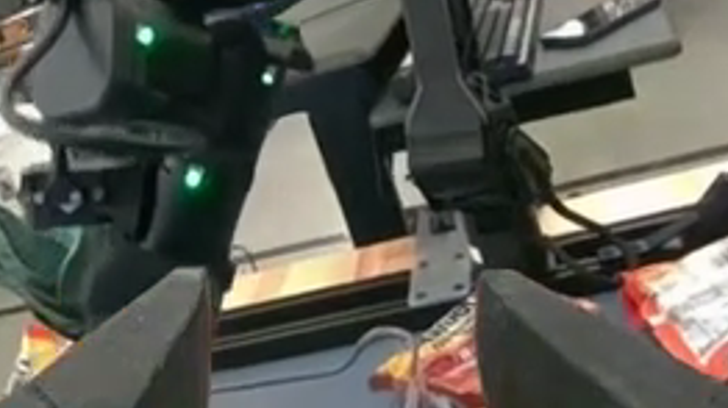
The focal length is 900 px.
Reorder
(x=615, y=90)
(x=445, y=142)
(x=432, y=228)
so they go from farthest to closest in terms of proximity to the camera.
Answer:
(x=615, y=90), (x=432, y=228), (x=445, y=142)

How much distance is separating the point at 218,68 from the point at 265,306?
0.417m

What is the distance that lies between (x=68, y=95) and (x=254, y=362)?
404 millimetres

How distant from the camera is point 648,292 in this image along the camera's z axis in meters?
0.623

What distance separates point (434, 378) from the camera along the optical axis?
0.595m

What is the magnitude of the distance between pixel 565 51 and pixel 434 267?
0.443 m

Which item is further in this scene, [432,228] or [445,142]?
[432,228]

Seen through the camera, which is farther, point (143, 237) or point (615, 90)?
point (615, 90)

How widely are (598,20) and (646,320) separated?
602 millimetres

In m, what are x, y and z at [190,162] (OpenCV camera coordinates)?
(-0.085, -0.020, 0.430)

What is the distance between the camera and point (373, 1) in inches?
51.35

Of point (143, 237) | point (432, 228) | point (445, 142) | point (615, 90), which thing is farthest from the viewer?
point (615, 90)

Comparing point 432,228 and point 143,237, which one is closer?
point 143,237

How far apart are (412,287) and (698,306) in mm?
224

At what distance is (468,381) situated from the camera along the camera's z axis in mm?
585

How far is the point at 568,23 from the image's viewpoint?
1.158 m

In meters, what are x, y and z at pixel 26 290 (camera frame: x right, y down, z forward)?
(-0.249, 0.064, 0.643)

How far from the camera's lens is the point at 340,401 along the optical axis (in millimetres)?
653

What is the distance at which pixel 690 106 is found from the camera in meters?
3.098

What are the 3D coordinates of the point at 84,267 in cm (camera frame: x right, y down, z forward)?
(-20.2, 4.6, 63.4)

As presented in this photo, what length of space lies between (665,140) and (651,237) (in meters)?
2.374

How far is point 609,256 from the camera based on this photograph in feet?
2.258

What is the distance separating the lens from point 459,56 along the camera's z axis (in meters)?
0.641
